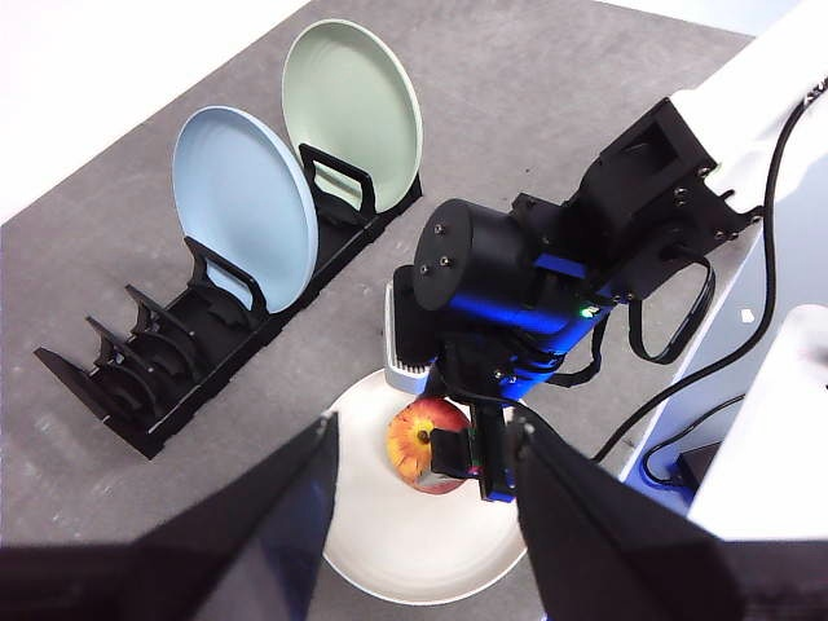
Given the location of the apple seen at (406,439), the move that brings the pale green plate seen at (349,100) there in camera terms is 66 millimetres to the right, 327 millimetres down and 181 millimetres back.
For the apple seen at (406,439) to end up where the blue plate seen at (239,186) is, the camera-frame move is 165 millimetres to the left, 220 millimetres up and 117 millimetres forward.
